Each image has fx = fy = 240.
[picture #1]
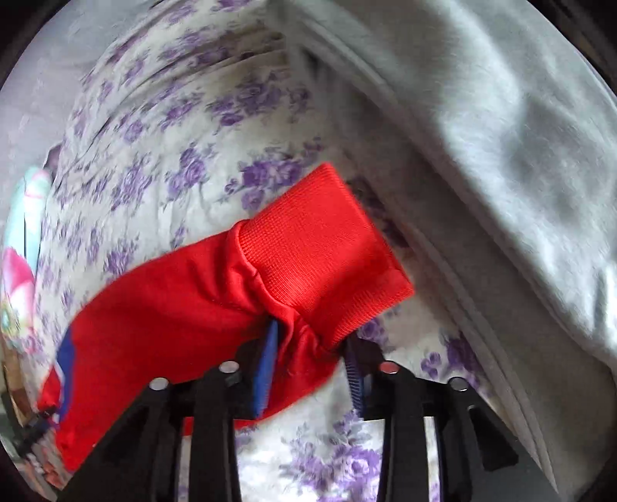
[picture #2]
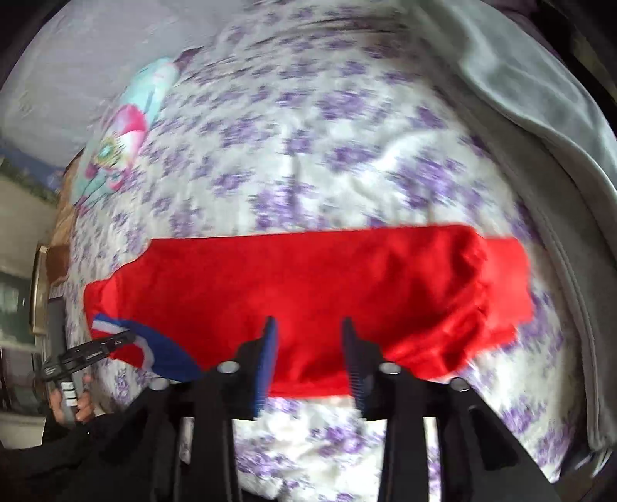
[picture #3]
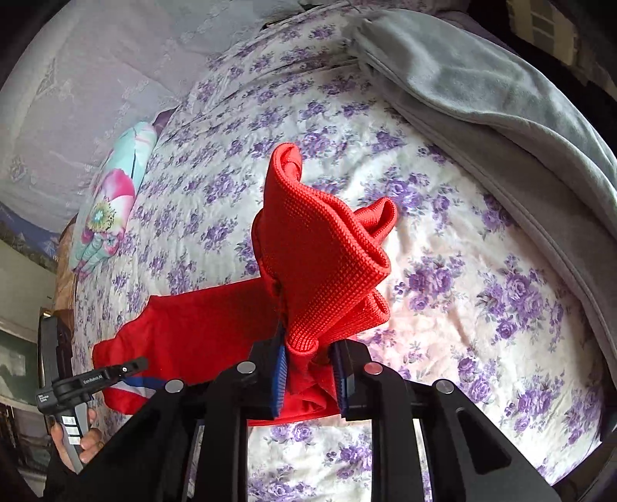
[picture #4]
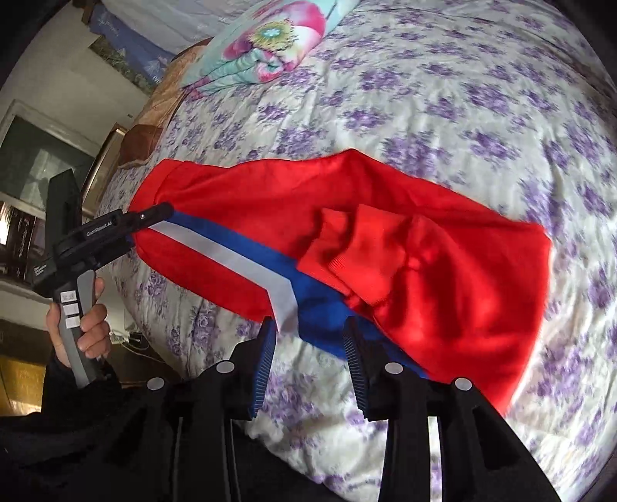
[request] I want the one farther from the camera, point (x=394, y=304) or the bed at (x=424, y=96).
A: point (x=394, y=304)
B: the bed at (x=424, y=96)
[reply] B
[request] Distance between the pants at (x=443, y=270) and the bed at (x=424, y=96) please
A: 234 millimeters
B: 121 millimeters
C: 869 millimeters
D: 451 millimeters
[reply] A
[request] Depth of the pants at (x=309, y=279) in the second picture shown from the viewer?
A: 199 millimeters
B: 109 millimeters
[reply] A
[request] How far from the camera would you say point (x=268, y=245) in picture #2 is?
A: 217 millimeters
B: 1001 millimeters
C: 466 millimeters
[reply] A
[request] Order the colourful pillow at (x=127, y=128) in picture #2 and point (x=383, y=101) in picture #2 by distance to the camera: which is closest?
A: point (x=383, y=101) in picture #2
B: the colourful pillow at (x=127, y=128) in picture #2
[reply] A
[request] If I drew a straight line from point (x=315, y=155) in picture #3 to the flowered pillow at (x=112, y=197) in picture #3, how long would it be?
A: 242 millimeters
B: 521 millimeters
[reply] B
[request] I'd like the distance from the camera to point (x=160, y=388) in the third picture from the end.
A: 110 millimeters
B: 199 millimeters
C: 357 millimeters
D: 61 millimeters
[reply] D
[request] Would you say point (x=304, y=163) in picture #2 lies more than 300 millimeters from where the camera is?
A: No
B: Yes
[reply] A
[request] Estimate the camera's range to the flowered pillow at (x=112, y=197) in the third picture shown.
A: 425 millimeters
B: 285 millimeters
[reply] A
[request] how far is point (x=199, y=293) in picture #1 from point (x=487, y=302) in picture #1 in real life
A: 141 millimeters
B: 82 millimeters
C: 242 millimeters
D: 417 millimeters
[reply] A
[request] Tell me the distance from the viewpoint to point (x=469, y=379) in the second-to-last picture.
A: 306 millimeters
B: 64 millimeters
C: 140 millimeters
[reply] C
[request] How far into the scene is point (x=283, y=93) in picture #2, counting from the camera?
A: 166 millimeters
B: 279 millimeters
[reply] B
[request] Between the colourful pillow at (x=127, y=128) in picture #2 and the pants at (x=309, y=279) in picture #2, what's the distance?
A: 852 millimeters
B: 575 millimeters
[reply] B
